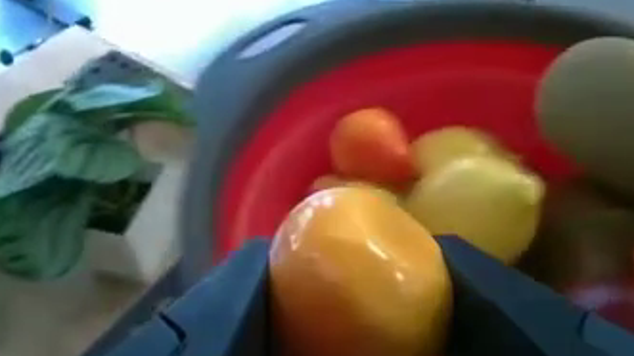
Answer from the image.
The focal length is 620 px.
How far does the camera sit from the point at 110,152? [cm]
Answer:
35.5 centimetres
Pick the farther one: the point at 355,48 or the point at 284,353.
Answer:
the point at 355,48
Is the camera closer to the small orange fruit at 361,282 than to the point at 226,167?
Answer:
yep
